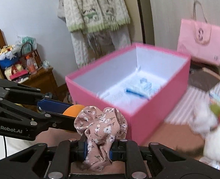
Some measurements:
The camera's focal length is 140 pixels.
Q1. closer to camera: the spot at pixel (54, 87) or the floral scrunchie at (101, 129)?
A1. the floral scrunchie at (101, 129)

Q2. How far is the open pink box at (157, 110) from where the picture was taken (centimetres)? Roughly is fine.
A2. roughly 27 centimetres

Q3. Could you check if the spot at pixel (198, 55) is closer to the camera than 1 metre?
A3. yes

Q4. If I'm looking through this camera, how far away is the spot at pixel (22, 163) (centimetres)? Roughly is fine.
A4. roughly 5 centimetres

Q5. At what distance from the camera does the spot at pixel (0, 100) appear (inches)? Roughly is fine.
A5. roughly 5 inches

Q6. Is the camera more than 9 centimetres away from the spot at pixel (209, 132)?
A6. yes

